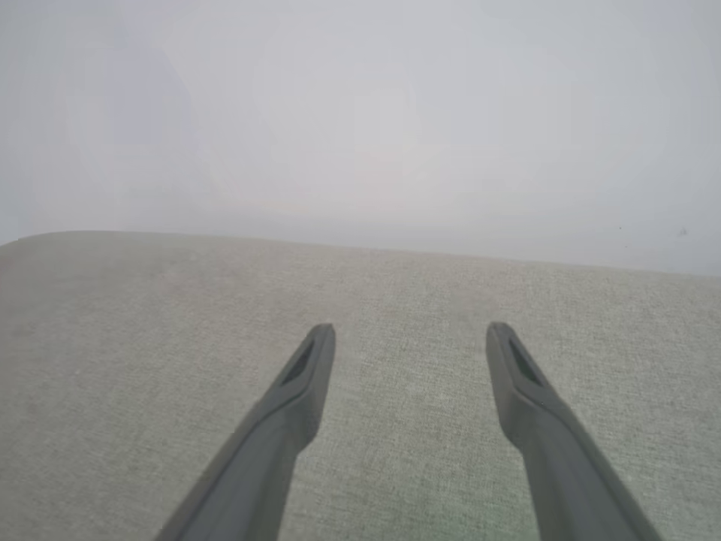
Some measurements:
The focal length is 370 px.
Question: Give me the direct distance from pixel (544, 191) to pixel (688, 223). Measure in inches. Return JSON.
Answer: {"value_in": 6.2}

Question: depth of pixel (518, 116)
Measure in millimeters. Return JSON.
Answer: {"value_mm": 370}

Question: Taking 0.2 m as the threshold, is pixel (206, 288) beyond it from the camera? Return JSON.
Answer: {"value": true}

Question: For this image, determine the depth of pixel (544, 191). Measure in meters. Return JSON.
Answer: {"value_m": 0.401}

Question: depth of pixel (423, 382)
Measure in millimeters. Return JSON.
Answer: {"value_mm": 207}

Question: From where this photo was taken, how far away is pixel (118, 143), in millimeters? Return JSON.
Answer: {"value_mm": 585}

